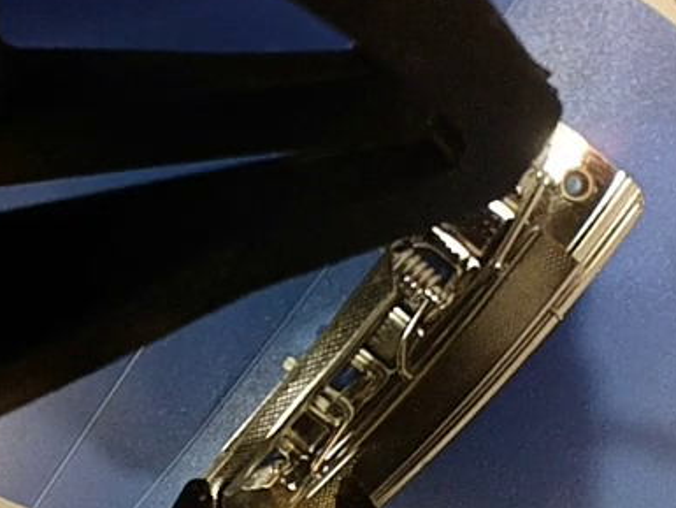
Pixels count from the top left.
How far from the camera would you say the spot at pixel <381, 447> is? I'd estimate 9.8 cm.
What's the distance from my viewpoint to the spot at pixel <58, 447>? Maybe 12.1 cm.
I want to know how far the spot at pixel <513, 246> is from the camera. It's 9.2 cm away.
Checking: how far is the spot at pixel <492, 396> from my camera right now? I'd estimate 9.6 cm.
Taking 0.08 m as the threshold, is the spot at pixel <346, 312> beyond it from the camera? Yes
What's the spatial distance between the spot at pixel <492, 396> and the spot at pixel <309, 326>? I'd say 3.4 cm.
